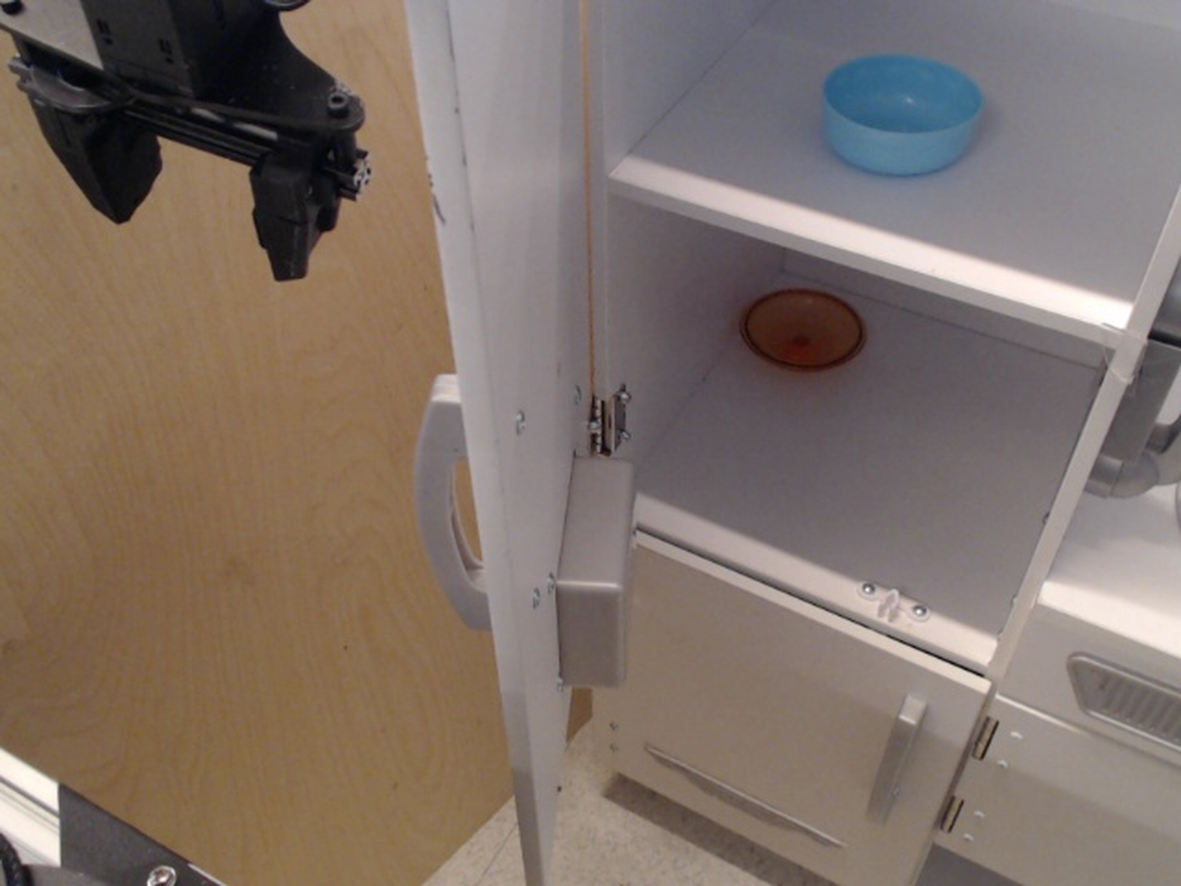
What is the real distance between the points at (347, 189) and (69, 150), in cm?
8.1
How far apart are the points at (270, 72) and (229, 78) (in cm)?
1.0
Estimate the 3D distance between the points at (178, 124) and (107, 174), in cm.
3.7
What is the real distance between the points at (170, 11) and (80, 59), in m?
0.042
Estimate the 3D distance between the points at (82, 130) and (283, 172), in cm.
6.2
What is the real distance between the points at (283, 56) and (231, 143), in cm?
2.8
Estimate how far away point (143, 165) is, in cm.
33.7
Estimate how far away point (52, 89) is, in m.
0.293
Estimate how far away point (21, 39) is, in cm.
29.4
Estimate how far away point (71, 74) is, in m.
0.296
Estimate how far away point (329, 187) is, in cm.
29.9
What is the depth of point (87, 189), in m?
0.325
